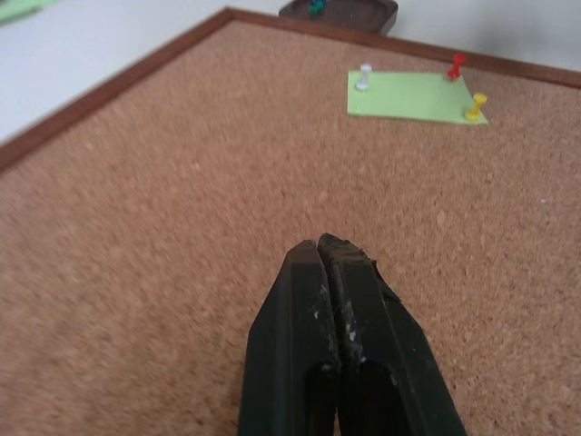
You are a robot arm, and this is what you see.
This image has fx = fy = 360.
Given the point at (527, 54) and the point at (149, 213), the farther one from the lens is the point at (527, 54).
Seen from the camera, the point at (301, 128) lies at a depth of 19 centimetres.
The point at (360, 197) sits 15 centimetres from the camera.
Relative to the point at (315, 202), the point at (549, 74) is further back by 7 centimetres.
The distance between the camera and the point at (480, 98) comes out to 18 centimetres.
